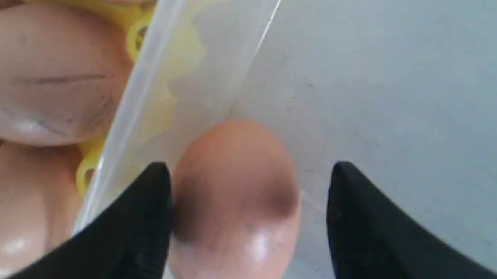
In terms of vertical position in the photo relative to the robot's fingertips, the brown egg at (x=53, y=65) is further up.
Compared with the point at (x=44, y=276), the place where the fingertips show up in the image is higher.
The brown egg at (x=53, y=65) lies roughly 6.3 centimeters from the fingertips.
